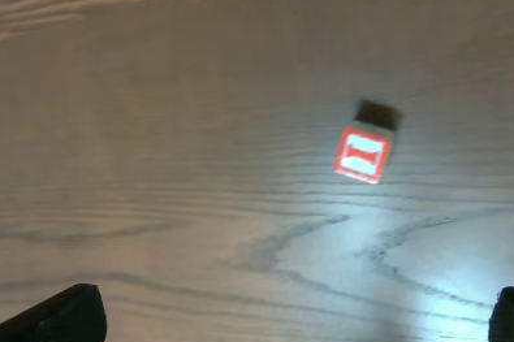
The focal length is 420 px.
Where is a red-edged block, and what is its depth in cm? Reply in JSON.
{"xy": [363, 152], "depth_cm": 26.1}
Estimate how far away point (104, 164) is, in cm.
37.0
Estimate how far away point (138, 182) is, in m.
0.36
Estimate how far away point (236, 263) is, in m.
0.35
